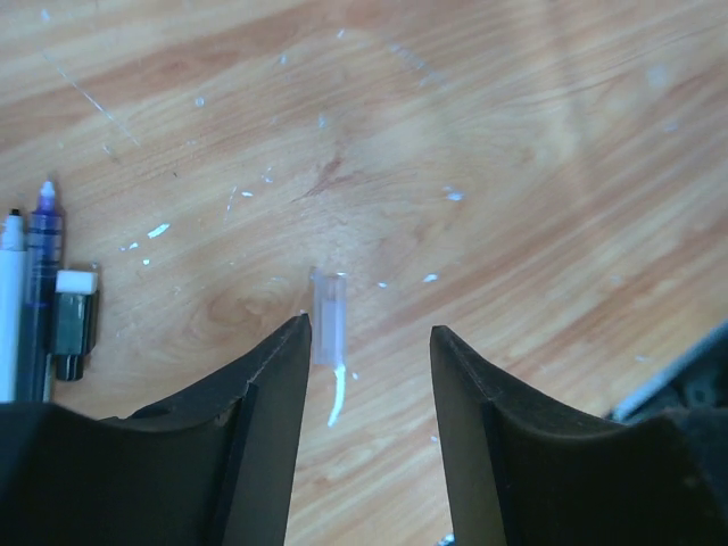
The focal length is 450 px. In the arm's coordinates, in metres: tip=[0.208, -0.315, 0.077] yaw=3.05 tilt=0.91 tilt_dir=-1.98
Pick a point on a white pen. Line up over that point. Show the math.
White pen: at (14, 238)
Spot straight below the gripper: (322, 313)
Gap right in the picture ≈ -0.115 m
Gap up in the picture ≈ 0.029 m
Picture right, in the arm's axes = (cos(yaw), sin(yaw)) = (cos(3.05), sin(3.05)) = (-0.996, 0.091)
Picture up, in the arm's axes = (-sin(yaw), cos(yaw)) = (-0.091, -0.996)
Move = gap right × picture right + gap up × picture up = -0.115 × (-0.996, 0.091) + 0.029 × (-0.091, -0.996) = (0.112, -0.039) m
Goal = tip + move = (0.208, -0.315) + (0.112, -0.039) = (0.320, -0.354) m
Distance to move = √(0.112² + (-0.039)²) = 0.119 m
Lined up before the move (within 0.02 m)? 0.119 ≥ 0.02, so no
